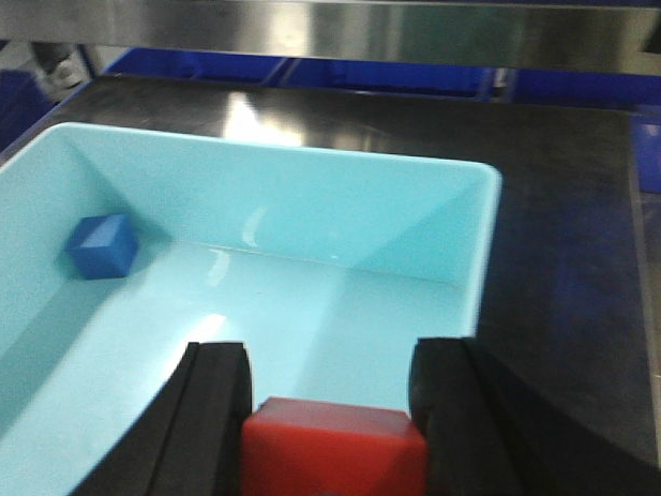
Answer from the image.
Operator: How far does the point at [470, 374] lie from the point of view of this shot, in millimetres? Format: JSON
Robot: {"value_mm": 96}
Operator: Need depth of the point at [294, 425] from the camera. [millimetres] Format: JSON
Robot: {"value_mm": 95}
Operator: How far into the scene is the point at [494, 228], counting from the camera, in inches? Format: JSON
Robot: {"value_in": 16.4}
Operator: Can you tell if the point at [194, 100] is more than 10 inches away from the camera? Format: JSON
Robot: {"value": true}
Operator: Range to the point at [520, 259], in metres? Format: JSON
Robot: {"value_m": 0.392}
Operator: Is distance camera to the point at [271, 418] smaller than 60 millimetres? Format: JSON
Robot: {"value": false}
